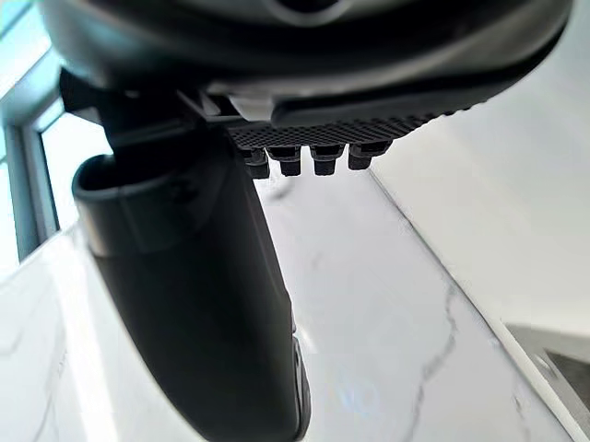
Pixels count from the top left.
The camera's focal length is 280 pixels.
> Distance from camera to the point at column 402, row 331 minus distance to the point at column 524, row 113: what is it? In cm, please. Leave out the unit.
31.0
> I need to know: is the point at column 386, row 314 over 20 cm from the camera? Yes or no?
Yes.
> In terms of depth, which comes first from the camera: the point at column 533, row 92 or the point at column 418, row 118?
point at column 418, row 118
